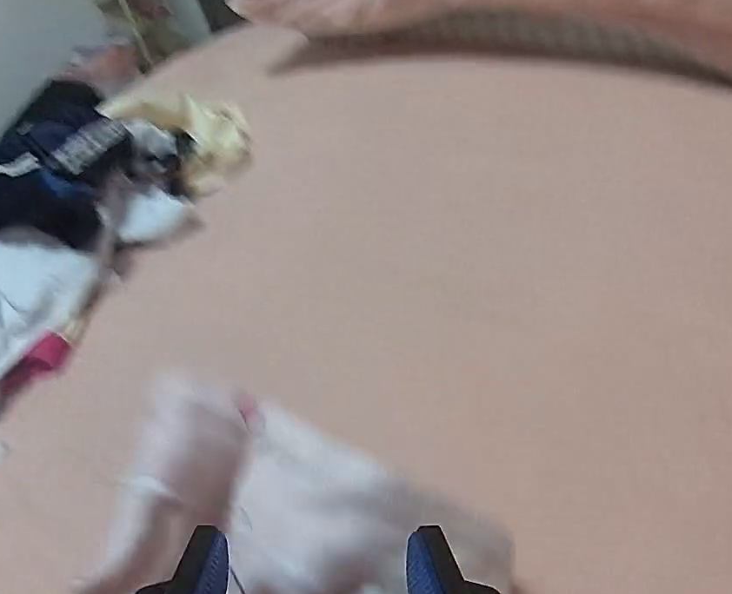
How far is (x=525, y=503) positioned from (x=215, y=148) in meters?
0.448

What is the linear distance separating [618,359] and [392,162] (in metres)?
0.260

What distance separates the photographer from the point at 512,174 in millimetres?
391

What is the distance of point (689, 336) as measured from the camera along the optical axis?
0.247m

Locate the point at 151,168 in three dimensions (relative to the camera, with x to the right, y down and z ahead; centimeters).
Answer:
(-20.0, -13.1, 47.6)

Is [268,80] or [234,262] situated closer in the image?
[234,262]

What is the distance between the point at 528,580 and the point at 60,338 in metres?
0.363

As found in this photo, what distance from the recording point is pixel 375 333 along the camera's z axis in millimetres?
299

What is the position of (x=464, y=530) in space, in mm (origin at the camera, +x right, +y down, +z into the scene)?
(31, 69, 148)

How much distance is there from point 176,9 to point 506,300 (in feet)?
7.337

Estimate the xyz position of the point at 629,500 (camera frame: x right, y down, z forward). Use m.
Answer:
(0.113, 0.079, 0.194)

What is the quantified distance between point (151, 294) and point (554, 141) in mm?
346

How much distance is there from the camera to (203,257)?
1.326ft

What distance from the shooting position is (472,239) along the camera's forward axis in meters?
0.343

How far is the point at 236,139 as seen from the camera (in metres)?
0.541

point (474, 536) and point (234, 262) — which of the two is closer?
point (474, 536)

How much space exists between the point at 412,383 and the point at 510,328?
62 mm

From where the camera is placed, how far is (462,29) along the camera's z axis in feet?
2.176

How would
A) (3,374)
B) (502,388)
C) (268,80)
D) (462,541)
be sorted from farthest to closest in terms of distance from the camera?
(268,80)
(3,374)
(502,388)
(462,541)

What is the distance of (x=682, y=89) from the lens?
1.547ft

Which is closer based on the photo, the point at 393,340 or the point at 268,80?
the point at 393,340

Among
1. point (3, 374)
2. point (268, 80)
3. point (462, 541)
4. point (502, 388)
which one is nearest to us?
point (462, 541)

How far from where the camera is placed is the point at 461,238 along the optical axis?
0.346 m
